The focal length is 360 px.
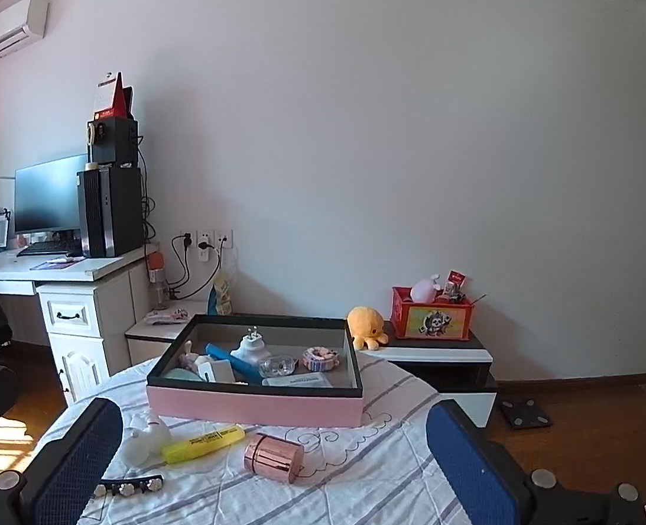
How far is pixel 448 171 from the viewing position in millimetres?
1552

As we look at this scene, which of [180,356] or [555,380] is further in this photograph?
[555,380]

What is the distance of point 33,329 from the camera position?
174.3 centimetres

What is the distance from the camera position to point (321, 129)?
1521 mm

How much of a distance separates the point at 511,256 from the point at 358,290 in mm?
786

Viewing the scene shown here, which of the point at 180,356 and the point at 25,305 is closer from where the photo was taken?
the point at 180,356

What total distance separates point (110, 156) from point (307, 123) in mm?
843

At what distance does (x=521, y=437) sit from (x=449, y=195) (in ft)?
3.808

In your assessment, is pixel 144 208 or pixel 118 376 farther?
pixel 144 208

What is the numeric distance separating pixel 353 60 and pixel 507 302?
53.12 inches

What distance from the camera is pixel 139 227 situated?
1.476 meters

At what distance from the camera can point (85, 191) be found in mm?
1206

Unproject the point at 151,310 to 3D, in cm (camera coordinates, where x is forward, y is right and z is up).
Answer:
(151.8, -77.6, -21.1)

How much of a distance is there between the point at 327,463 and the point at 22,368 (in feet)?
7.211

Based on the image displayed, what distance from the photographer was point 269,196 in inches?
61.85

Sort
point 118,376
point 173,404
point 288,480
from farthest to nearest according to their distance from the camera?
1. point 118,376
2. point 173,404
3. point 288,480

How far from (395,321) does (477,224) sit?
0.598 meters

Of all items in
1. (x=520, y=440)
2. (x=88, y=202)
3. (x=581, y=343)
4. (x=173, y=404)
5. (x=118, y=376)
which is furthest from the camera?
(x=581, y=343)

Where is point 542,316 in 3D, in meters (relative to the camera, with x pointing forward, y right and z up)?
(1.672, 1.178, -0.246)

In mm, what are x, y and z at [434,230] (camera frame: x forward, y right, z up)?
(1600, 508, 151)

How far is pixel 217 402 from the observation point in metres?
0.420

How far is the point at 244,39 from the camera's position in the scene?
144.0 centimetres

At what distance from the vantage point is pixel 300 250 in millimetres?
1615
